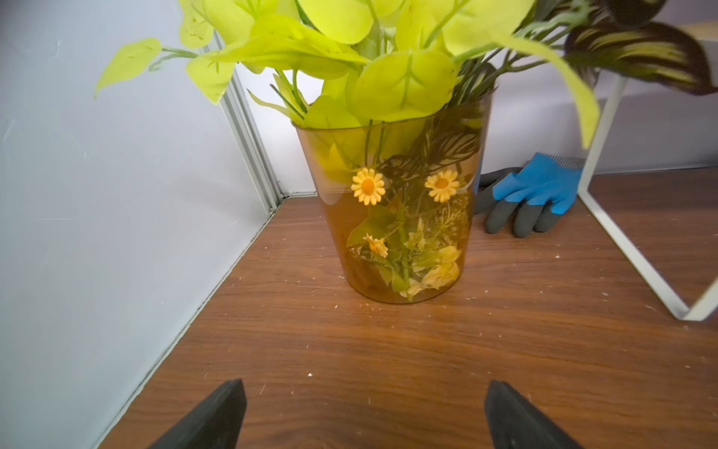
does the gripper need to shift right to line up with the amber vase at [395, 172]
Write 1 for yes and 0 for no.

1

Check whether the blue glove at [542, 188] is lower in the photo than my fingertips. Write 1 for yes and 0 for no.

0

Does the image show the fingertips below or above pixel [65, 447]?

above

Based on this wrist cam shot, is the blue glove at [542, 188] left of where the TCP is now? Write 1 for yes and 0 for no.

0

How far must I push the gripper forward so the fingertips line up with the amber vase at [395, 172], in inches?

4.7 inches

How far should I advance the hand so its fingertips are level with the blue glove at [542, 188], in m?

0.250 meters

